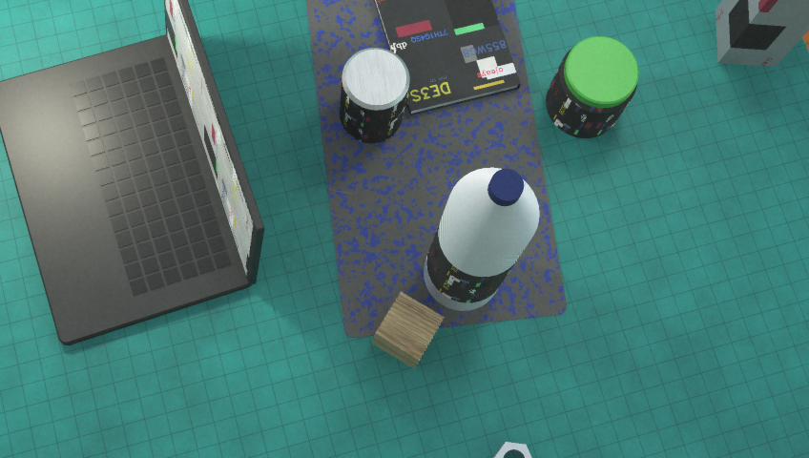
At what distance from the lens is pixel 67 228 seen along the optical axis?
1.28 metres

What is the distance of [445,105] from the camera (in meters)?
1.37

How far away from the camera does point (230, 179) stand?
46.09 inches

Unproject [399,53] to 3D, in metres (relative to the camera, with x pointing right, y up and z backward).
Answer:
(-0.006, 0.207, -1.368)

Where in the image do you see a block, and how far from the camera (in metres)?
(407, 329), 1.232 metres

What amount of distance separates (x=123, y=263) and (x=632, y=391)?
0.58 meters

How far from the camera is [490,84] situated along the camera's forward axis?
4.481 ft

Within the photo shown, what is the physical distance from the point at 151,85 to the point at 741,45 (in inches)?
27.35

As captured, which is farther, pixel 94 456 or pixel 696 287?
pixel 696 287

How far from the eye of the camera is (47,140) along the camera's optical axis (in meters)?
1.31

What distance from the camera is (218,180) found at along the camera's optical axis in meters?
1.26

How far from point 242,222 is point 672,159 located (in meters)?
0.53

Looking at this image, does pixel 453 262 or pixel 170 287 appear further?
pixel 170 287

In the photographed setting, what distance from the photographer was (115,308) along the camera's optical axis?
1.26 meters

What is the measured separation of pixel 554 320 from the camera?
130.7 centimetres

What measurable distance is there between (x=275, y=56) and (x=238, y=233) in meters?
0.25

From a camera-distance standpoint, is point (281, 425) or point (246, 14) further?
point (246, 14)

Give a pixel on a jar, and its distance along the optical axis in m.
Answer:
(592, 87), 1.279 m

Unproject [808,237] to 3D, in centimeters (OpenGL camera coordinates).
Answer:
(47.6, -1.0, -136.0)
